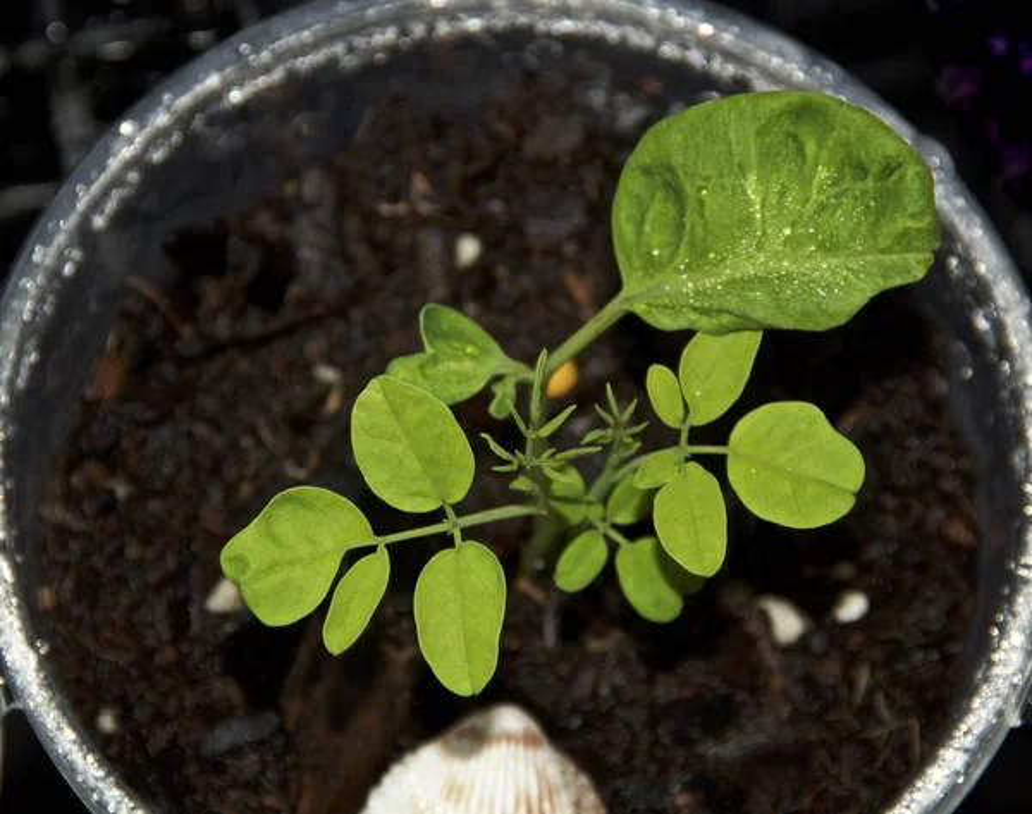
the green leaflet @ [771, 215] physical width - 0.9 inches
the moringa seedling span - 3.0 inches
